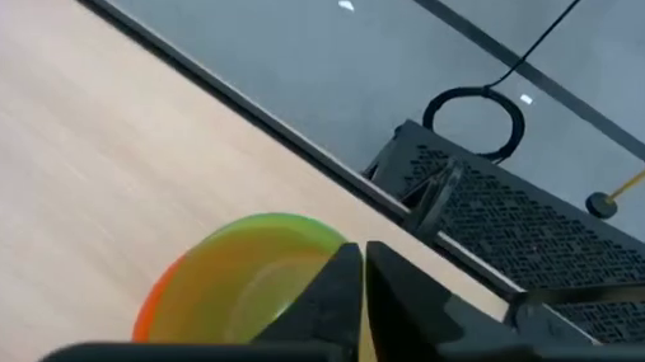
Looking at this photo, is the surface at (527, 131) farther from the camera than the surface at (373, 172)? Answer: Yep.
distance camera the surface at (480, 22)
Answer in a sentence. Answer: The depth of the surface at (480, 22) is 152cm.
Estimate how far from the lens the surface at (199, 238) is. Answer in a sentence. Answer: Measured from the camera, the surface at (199, 238) is 24cm away.
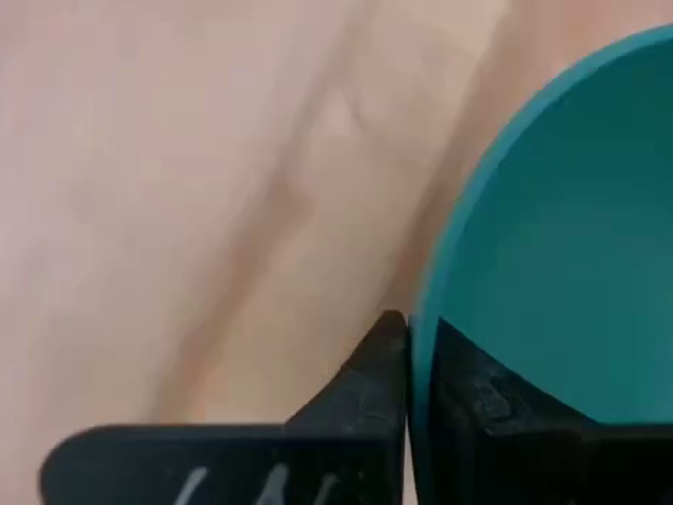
Looking at this photo, is the surface at (442, 185) farther from the camera than the surface at (194, 404)? Answer: Yep.
distance camera the surface at (537, 376)
Answer in a sentence. Answer: The depth of the surface at (537, 376) is 12cm.
Estimate how far from the lens the surface at (182, 188) is. Answer in a sentence. Answer: Measured from the camera, the surface at (182, 188) is 13cm away.
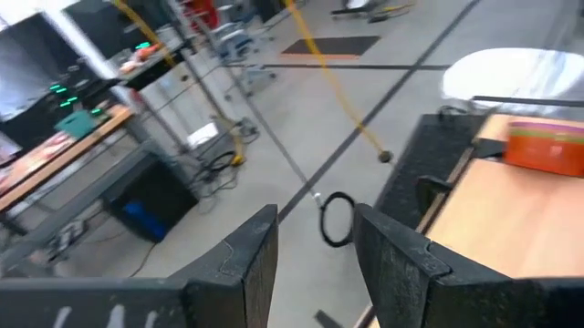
Looking at this photo, is the surface at (53, 39) farther from the camera than the surface at (245, 170)? Answer: Yep.
distance camera the surface at (365, 101)
Answer in a sentence. Answer: The depth of the surface at (365, 101) is 243cm.
Estimate how far from the lens the surface at (332, 150) is. Answer in a sentence. Answer: Measured from the camera, the surface at (332, 150) is 216cm away.
